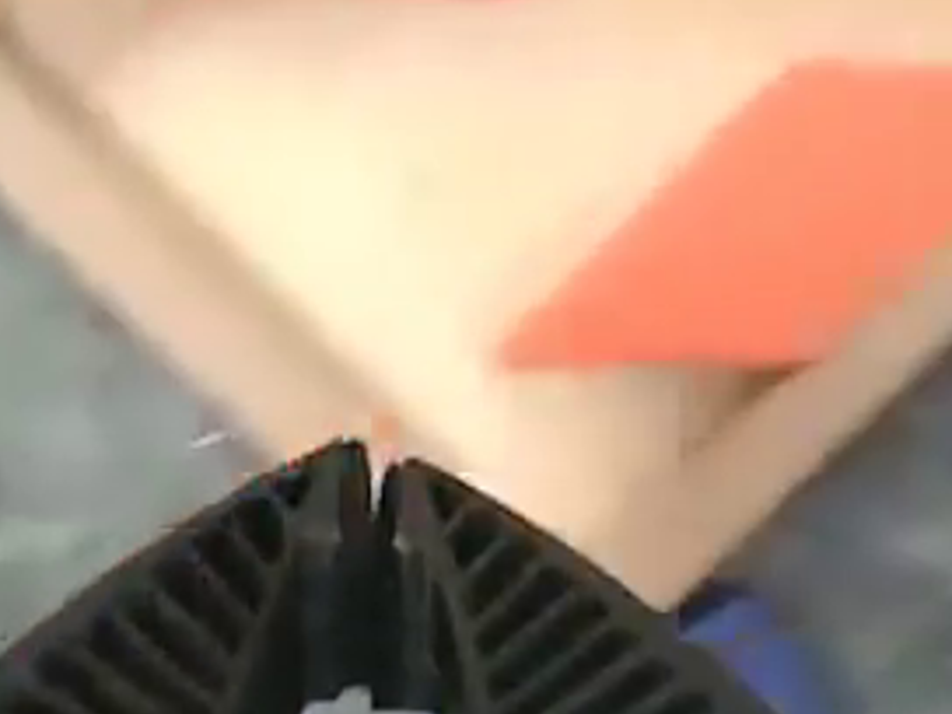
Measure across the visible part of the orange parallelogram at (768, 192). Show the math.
True size ~ 2.7 cm
Opposite edges: (712, 133), (872, 304)
Size in the image = sqrt((872 - 712)**2 + (304 - 133)**2) = 234 px
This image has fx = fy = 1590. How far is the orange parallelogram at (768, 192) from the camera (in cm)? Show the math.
Depth = focal length * true size / size in the image = 1590 * 2.7 / 234 = 18.3 cm
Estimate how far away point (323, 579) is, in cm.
11.5
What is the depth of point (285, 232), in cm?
18.4
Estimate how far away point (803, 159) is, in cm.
18.5
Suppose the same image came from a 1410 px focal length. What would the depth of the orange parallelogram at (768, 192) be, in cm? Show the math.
Depth = focal length * true size / size in the image = 1410 * 2.7 / 234 = 16.3 cm
